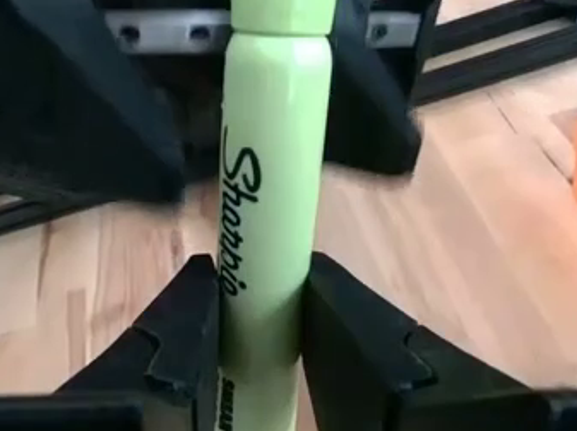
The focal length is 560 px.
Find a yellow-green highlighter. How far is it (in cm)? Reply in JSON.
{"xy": [271, 166], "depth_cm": 8.3}
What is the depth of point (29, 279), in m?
0.48
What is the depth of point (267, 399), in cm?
9.5
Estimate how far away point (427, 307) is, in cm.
37.4
